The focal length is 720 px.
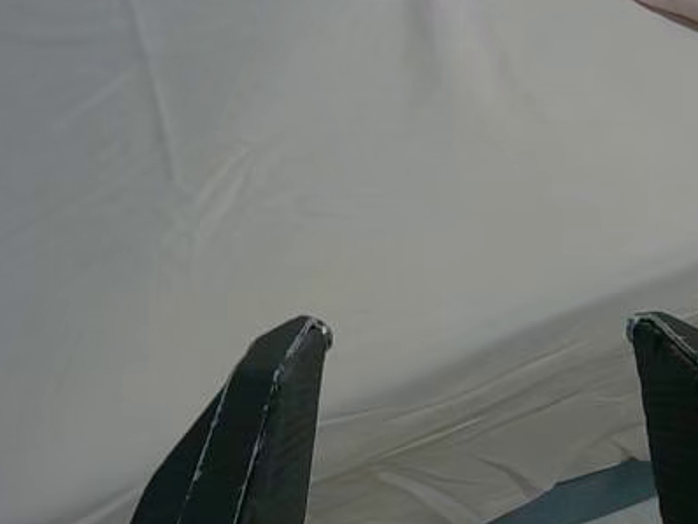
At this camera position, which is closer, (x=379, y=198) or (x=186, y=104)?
(x=379, y=198)

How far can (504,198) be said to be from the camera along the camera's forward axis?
1.467 ft

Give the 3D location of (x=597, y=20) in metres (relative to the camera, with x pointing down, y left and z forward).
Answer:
(-0.184, -0.188, 0.510)

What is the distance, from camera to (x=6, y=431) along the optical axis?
1.481ft

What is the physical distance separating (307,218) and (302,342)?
382 mm

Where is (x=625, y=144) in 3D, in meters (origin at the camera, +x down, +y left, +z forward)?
(-0.079, -0.184, 0.447)

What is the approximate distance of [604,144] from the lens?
451mm

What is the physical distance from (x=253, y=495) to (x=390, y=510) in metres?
0.43

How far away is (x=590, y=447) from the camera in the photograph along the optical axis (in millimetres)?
500

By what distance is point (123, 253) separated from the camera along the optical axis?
19.88 inches

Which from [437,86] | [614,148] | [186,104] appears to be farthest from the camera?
[186,104]

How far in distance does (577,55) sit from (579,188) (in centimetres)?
12.1

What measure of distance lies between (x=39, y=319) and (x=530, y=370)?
32.7 centimetres

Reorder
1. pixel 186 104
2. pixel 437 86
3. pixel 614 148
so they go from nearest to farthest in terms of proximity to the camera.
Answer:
pixel 614 148, pixel 437 86, pixel 186 104

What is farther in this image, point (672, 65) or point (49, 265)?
point (49, 265)

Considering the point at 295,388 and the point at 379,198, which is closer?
the point at 295,388

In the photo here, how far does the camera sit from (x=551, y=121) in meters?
0.47

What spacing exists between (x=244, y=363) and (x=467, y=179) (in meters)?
0.39

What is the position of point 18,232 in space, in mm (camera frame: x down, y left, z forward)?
(-22, 243, 547)

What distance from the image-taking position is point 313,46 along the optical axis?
22.63 inches

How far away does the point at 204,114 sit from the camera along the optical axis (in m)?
0.56

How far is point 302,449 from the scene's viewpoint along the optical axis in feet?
0.33

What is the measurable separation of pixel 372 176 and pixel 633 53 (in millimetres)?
211
